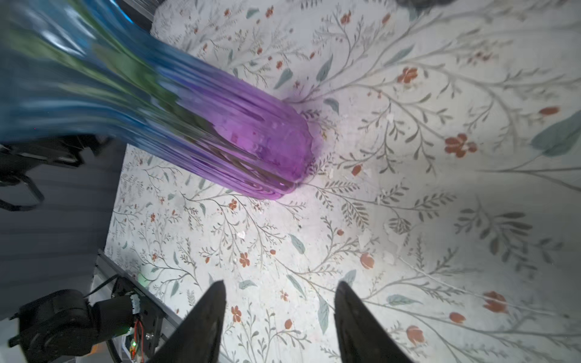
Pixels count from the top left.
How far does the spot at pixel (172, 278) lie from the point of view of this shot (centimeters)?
about 35.4 centimeters
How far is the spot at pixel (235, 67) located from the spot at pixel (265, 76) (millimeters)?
about 79 millimeters
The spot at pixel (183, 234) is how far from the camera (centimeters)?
about 35.8 centimeters
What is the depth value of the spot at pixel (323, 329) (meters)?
about 0.196 meters
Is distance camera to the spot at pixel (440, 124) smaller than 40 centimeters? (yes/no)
yes
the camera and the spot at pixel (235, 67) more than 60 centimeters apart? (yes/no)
no
